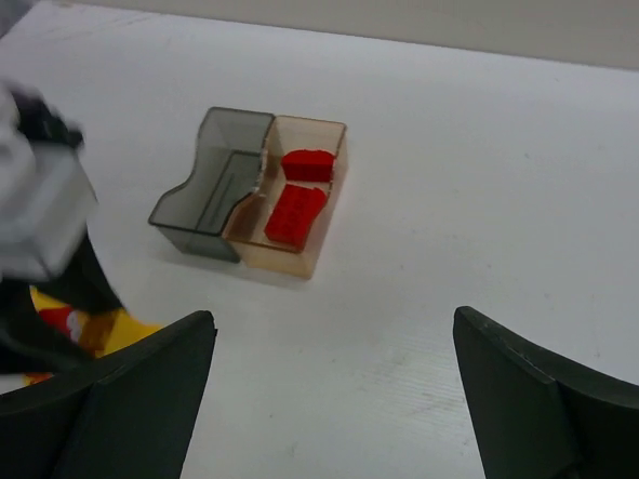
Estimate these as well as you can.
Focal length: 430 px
Prompt: So is the smoky grey translucent bin seen at (195,233) left of the fingers, or right of them?
Response: left

Prompt: how far are the fingertips from the pale orange-tan translucent bin seen at (273,257)?
Response: 26.5 centimetres

Prompt: Robot, how far forward along the tool axis is the smoky grey translucent bin seen at (195,233) from your fingertips?
Response: 19.8 centimetres

